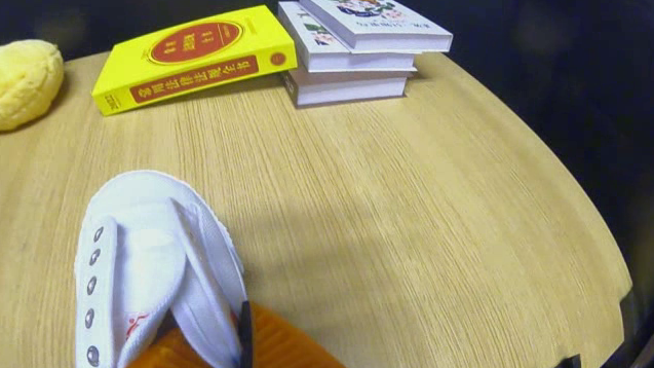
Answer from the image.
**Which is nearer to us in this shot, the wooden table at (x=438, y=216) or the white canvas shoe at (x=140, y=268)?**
the white canvas shoe

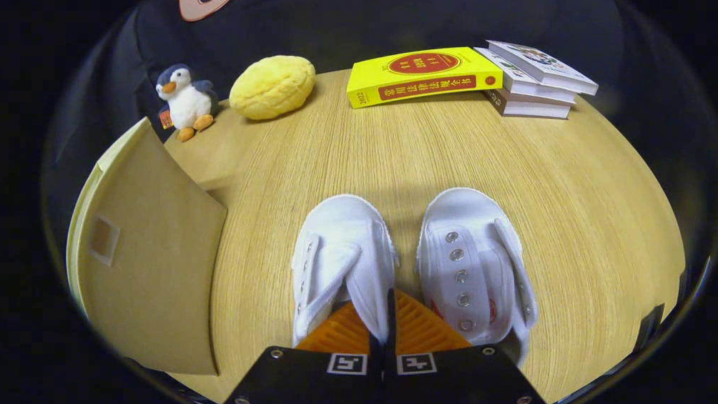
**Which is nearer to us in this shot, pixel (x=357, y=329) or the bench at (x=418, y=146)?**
pixel (x=357, y=329)

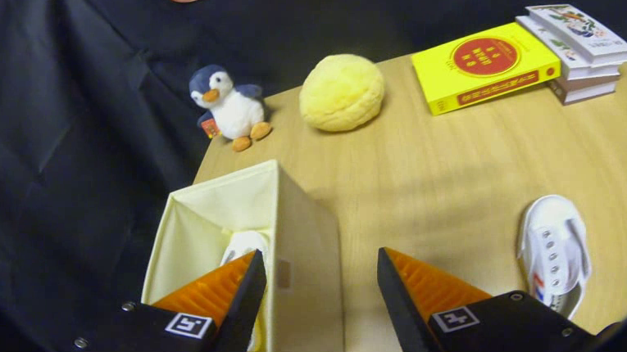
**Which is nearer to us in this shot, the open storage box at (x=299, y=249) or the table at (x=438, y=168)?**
the open storage box

